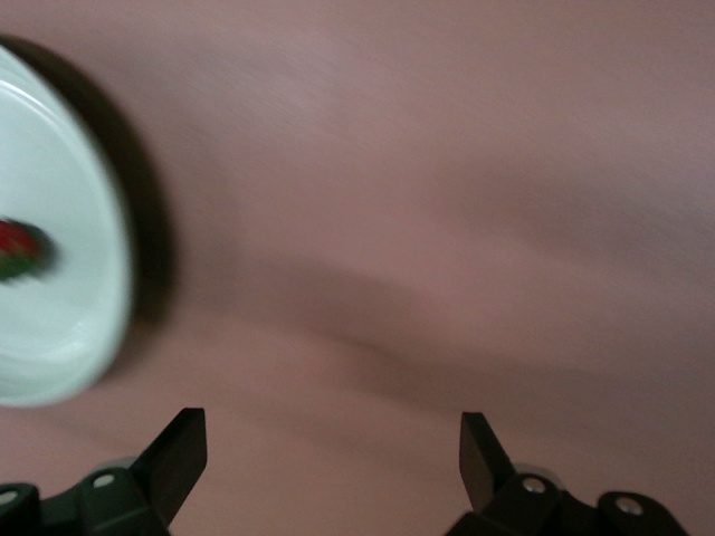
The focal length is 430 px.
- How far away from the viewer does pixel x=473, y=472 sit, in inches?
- ~5.2in.
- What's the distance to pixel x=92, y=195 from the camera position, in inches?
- ~8.4in.
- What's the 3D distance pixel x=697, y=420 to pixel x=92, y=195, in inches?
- ~12.0in.
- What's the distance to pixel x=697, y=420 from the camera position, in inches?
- ~7.6in.
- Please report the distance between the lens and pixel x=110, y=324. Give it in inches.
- ~8.6in.
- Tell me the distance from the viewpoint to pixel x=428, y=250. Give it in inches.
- ~7.7in.
